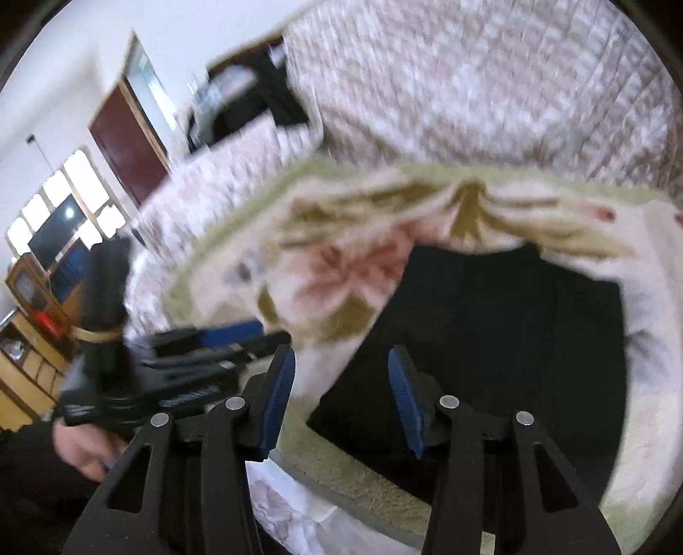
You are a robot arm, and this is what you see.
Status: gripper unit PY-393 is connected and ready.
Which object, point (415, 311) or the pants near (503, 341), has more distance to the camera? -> Point (415, 311).
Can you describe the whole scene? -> A black garment lies on a flowered blanket in a room, with the gripper's dark jaws in front of it. Another black gripper device is held by a person on the left. Behind them are a pale quilted cover, a pile of clothes, a dark door and a bright window.
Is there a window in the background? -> Yes, there is a bright window in the background.
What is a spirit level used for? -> A spirit level is used to check whether a surface is perfectly horizontal or vertical.
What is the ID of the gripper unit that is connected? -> PY-393
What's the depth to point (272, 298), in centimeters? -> Roughly 31.6 cm.
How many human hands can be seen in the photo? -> One human hand can be seen.
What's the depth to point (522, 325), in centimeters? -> Depth: 15.9 cm.
